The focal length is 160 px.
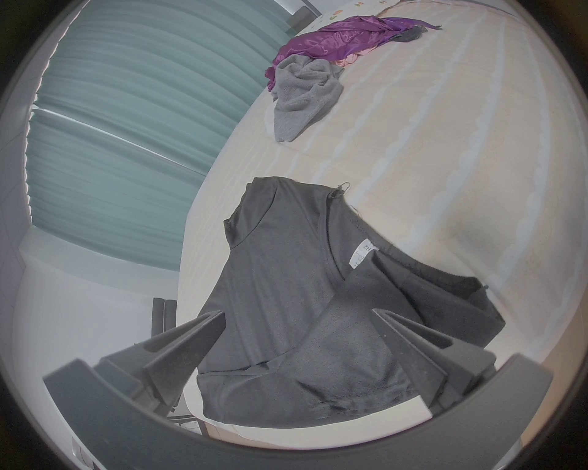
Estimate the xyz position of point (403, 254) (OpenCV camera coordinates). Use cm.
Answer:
(9.5, 1.7, 12.1)

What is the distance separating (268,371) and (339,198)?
245 mm

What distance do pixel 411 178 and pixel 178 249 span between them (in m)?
2.59

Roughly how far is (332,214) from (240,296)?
0.22m

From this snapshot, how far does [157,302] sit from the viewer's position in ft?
5.56

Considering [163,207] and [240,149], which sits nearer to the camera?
[240,149]

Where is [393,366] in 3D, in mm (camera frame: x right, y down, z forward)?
(79, 103, 89)

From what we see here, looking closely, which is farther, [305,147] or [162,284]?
[162,284]

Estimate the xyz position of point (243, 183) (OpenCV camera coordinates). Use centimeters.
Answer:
(-14.0, -14.5, 42.3)

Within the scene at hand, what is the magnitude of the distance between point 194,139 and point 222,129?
0.908 feet

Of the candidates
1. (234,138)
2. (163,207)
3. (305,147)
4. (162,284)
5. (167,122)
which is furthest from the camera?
(162,284)

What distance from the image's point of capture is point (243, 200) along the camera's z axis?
0.33 m

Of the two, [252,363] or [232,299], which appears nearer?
[252,363]

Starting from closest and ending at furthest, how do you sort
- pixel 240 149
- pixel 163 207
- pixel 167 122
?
pixel 240 149 → pixel 167 122 → pixel 163 207

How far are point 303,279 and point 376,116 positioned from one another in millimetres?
246

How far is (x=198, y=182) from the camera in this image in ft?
4.82

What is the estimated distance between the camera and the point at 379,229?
0.473 ft

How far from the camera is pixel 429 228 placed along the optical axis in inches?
4.40

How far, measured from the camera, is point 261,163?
38.1 cm

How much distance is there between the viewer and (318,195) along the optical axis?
0.669 ft

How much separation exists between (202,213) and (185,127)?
1024 millimetres

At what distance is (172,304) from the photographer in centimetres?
186.5

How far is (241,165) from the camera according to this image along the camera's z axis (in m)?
0.50
